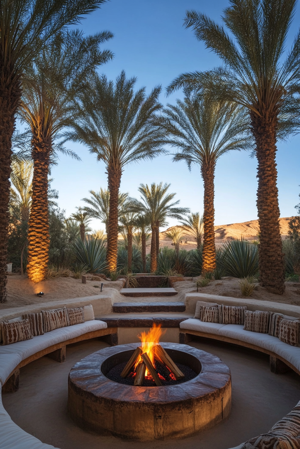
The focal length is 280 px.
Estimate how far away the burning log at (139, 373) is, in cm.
381.2
